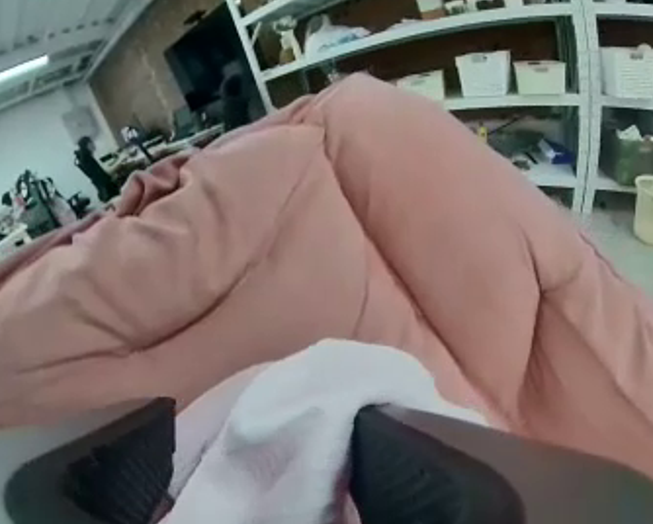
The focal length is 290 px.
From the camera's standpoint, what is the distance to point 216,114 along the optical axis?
355.2 cm

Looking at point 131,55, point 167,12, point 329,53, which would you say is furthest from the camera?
point 131,55

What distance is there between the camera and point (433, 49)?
206.5 centimetres

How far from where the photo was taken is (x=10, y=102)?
122.39 inches

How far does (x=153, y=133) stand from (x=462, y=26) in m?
5.18

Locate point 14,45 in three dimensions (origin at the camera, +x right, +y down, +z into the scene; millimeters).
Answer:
(-4179, -3220, 2130)

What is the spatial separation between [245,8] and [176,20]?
1382 mm

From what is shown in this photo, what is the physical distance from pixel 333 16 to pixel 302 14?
0.920 feet

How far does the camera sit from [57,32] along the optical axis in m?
2.63

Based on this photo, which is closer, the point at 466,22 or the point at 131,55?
the point at 466,22

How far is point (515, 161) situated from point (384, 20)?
151.3cm

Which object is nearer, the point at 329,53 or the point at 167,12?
the point at 329,53

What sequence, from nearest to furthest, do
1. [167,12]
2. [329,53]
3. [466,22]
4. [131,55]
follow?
[466,22]
[329,53]
[167,12]
[131,55]

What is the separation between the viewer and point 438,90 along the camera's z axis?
5.557 ft

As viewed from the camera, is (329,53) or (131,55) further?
(131,55)

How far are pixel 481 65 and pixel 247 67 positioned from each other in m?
2.05

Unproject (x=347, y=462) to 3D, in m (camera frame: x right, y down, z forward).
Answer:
(0.008, 0.058, 0.080)

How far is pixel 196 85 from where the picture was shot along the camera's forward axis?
2873mm

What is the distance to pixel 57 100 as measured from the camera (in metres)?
4.00

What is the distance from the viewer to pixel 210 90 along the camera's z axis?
2.84 metres

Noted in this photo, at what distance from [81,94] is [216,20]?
4.82 metres

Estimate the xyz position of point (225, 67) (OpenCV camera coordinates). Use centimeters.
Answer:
(-92.8, -199.9, 256.4)

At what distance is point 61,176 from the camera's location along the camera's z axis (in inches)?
170.31
